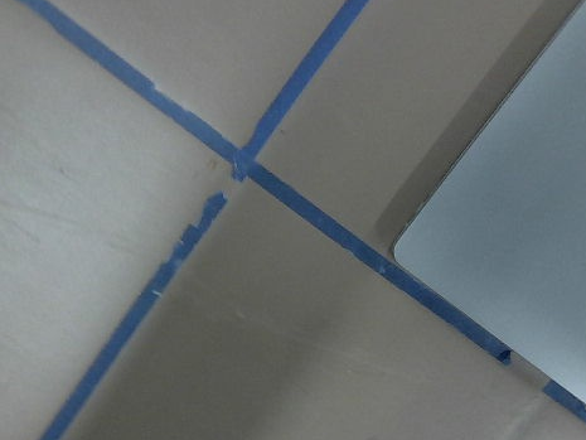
does the camera sit more than 80 cm from the surface at (127, 375)
No
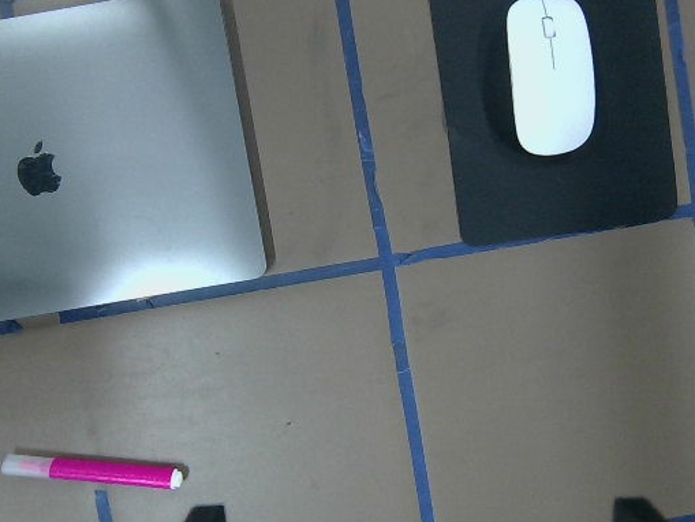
does the camera sit more than 20 cm from the surface at (329, 79)
Yes
